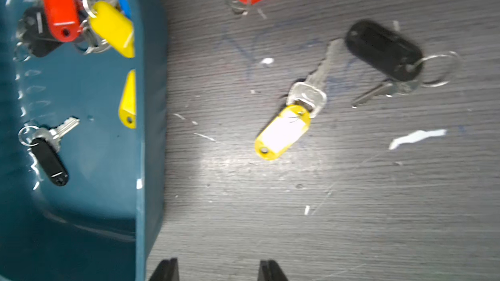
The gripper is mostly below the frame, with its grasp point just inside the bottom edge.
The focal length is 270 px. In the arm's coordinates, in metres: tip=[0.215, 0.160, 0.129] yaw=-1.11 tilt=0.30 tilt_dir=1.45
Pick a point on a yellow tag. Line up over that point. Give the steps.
Yellow tag: pixel (289, 126)
Spot straight below the gripper: (266, 143)
Error right in the picture ≈ 0.016 m
Error up in the picture ≈ 0.014 m
Picture right, in the arm's axes = (cos(yaw), sin(yaw)) = (cos(-1.11), sin(-1.11)) = (0.445, -0.896)
Picture up, in the arm's axes = (-sin(yaw), cos(yaw)) = (0.896, 0.445)
Move = error right × picture right + error up × picture up = 0.016 × (0.445, -0.896) + 0.014 × (0.896, 0.445) = (0.020, -0.008) m
Goal = tip + move = (0.215, 0.160) + (0.020, -0.008) = (0.235, 0.152) m
Length of the move = √(0.020² + (-0.008)²) = 0.022 m
Lined up before the move (within 0.02 m)? 0.022 ≥ 0.02, so no
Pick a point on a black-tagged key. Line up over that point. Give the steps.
Black-tagged key: pixel (377, 44)
Spot straight below the gripper: (266, 143)
Error right in the picture ≈ 0.066 m
Error up in the picture ≈ 0.069 m
Picture right, in the arm's axes = (cos(yaw), sin(yaw)) = (cos(-1.11), sin(-1.11)) = (0.445, -0.896)
Picture up, in the arm's axes = (-sin(yaw), cos(yaw)) = (0.896, 0.445)
Move = error right × picture right + error up × picture up = 0.066 × (0.445, -0.896) + 0.069 × (0.896, 0.445) = (0.091, -0.028) m
Goal = tip + move = (0.215, 0.160) + (0.091, -0.028) = (0.306, 0.132) m
Length of the move = √(0.091² + (-0.028)²) = 0.095 m
Lined up before the move (within 0.02 m)? 0.095 ≥ 0.02, so no
